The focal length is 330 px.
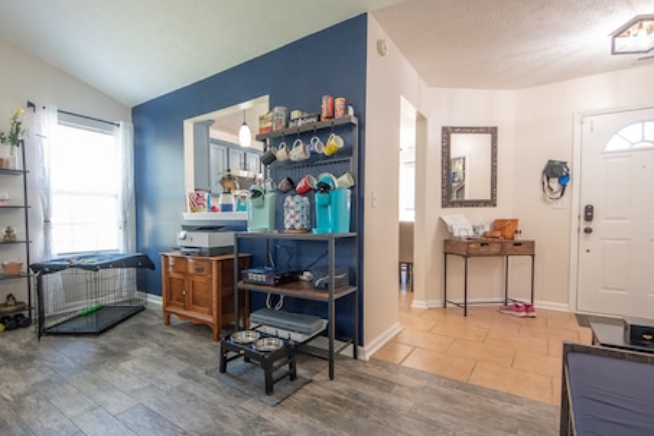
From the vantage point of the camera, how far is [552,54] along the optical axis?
3439mm

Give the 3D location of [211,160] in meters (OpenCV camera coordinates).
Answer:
(-1.69, -0.80, 4.58)

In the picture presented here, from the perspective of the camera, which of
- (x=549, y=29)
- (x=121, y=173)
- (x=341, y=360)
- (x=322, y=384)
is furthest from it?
(x=121, y=173)

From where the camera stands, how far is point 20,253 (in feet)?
10.2

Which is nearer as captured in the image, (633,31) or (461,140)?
(633,31)

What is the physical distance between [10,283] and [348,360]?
11.7 feet

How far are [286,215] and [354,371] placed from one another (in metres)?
1.25

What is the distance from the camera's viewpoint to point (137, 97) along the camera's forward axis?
3943 mm

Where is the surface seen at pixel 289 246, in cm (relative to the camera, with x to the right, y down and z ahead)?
(-37, 26, 296)

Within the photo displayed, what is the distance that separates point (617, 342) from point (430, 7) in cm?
233

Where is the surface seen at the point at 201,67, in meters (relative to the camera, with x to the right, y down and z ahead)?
(-1.31, -1.53, 3.29)

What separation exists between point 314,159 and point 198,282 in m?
1.53

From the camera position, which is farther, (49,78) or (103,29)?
(49,78)

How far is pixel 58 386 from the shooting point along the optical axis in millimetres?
1870

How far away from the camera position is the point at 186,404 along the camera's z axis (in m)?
1.78

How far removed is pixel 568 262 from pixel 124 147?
5383 mm

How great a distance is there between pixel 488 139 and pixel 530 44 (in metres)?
1.26

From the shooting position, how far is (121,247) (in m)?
3.96

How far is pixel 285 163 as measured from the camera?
2930 mm

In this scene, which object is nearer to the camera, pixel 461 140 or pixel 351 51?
pixel 351 51

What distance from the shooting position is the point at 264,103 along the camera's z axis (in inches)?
128

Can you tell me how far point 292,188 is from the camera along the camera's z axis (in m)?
2.80

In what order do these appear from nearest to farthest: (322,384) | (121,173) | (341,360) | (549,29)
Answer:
(322,384) → (341,360) → (549,29) → (121,173)
